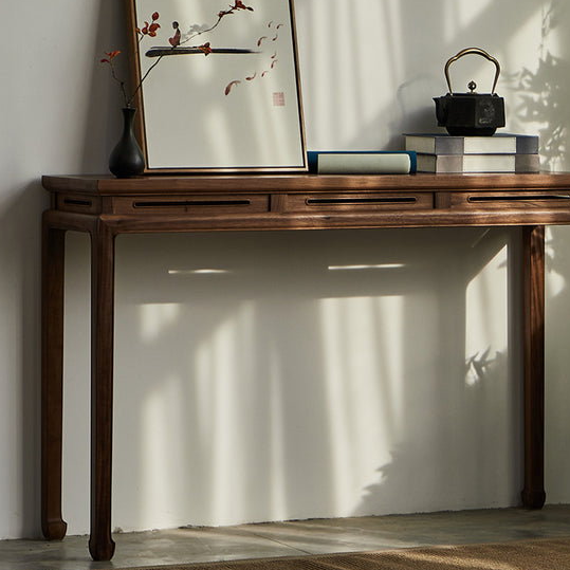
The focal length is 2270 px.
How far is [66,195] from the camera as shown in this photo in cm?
644

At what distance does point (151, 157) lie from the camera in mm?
6508

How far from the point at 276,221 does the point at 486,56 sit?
1262 millimetres

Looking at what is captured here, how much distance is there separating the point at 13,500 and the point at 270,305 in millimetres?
1020

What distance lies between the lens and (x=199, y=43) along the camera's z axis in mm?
6671

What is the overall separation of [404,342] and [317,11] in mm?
1109

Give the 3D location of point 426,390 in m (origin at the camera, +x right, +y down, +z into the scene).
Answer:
(0.46, 0.34, 7.38)

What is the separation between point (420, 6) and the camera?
7.24m

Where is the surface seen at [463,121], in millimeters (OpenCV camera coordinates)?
(546, -500, 6923)

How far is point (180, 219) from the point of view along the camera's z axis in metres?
6.07

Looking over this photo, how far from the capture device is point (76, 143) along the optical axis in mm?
6678

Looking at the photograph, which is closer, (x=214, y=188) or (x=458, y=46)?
(x=214, y=188)

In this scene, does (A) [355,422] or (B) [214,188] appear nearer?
(B) [214,188]

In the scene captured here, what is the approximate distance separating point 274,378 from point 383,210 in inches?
34.8

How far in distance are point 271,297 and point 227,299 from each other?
6.1 inches

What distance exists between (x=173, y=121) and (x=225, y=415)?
988 mm

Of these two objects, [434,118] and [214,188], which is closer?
[214,188]

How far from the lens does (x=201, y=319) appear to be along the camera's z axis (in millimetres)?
6946

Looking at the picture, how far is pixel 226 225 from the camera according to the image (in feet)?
20.2

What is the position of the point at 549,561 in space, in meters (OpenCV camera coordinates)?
(0.73, 0.76, 6.28)

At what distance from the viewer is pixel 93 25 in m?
6.67
